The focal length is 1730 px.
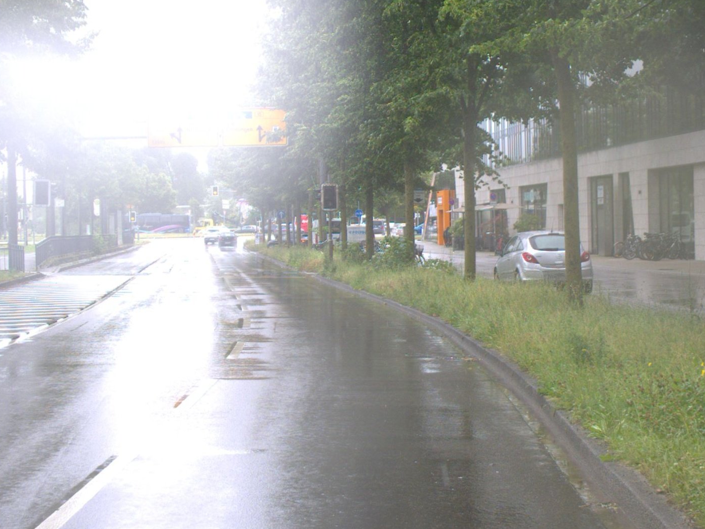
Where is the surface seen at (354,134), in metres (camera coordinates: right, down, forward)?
(0.06, -4.25, 56.95)

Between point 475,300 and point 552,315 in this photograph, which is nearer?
point 552,315

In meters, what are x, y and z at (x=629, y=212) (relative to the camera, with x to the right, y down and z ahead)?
(12.18, -2.24, 75.87)

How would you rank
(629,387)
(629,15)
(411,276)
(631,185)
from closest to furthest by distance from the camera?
(629,387) < (629,15) < (411,276) < (631,185)

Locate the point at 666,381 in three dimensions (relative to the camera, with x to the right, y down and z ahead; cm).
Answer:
(249, 92, 1371)

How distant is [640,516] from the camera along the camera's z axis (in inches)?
363

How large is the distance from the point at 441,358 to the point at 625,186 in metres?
19.6

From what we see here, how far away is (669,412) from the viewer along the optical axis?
36.7 feet

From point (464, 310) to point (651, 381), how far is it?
46.3 feet

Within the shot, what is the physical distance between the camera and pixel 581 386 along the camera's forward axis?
1403cm

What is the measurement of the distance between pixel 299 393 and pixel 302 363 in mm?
1377

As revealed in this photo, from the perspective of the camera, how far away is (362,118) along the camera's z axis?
47.6 m

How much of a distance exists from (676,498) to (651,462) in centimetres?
100

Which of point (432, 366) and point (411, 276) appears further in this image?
point (432, 366)

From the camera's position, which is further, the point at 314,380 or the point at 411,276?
the point at 314,380

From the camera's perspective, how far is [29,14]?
153 ft

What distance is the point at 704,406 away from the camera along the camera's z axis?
11378 millimetres

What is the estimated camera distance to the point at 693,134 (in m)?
66.3

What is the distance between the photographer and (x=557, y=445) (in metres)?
14.5

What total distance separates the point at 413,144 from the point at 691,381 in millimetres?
31096

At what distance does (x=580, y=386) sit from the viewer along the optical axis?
1392cm

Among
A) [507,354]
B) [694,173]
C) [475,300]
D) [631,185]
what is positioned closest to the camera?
[507,354]

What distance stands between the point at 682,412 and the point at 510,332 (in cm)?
984
